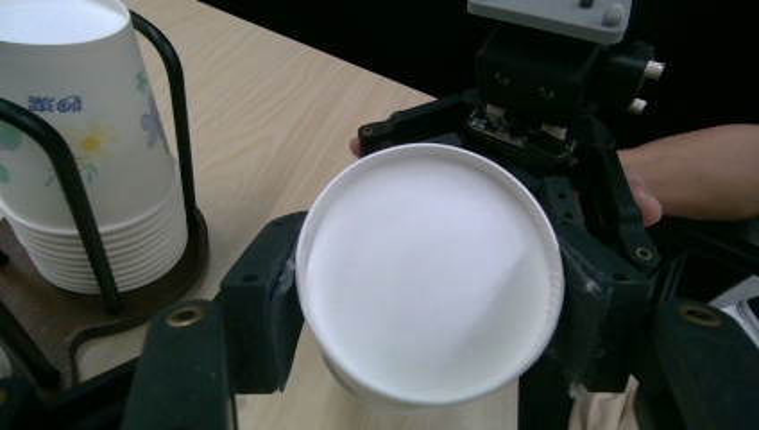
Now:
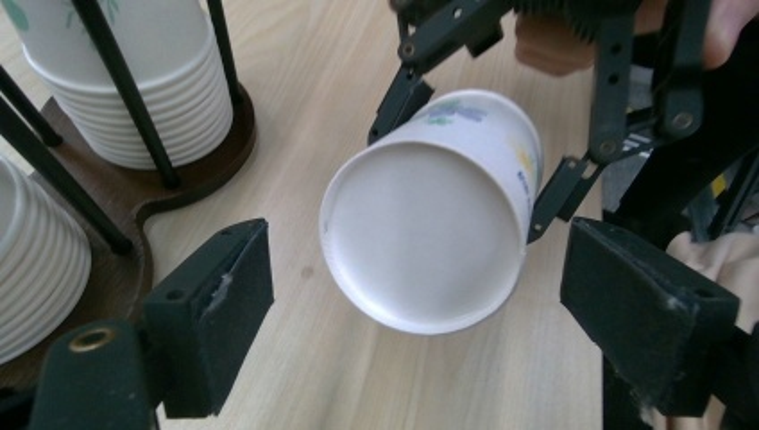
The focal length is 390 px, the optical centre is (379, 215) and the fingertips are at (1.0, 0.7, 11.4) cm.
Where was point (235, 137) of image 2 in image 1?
[186, 263]
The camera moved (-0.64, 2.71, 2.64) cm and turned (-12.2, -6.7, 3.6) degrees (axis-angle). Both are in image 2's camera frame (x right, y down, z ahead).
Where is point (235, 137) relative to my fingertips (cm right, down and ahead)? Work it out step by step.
Same point in image 1: (186, 263)
Lens distortion: small
Corrected for the turn = (186, 263) rotated by (12.2, 6.7, -3.6) degrees = (242, 189)
Shift in y = 189 - 137 = 52 px
Pixels from centre = 189 - 215 = -26 px
Depth = (focal length * move down - pixels from centre * move ahead) / shift = (390 * 2.71 - (-26) * 2.64) / 52 = (1056.9 - (-68.64)) / 52 = 1125.54 / 52 = 21.6 cm
Right of the camera = (x - centre x) * depth / focal length = (235 - 379) * 21.6 / 390 = -8.0 cm
Down from the camera = (y - centre y) * depth / focal length = (137 - 215) * 21.6 / 390 = -4.3 cm
From the fingertips = (right, down, depth) - fingertips = (-8.0, -4.3, 21.6) - (1.0, 0.7, 11.4) = (-9.0, -5.0, 10.2) cm
Would the fingertips close on that exact spot? no
